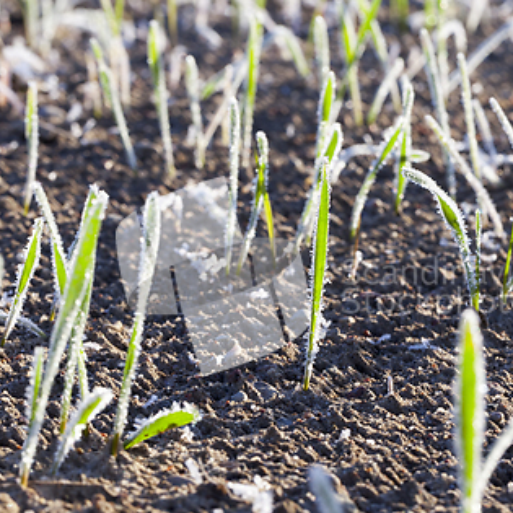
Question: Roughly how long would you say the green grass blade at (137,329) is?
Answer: 8.2 centimeters

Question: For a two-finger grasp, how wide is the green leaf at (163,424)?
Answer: 0.6 centimeters

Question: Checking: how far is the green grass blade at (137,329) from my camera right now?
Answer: 34.6 centimeters

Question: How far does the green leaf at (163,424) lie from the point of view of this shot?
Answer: 35.4 centimeters

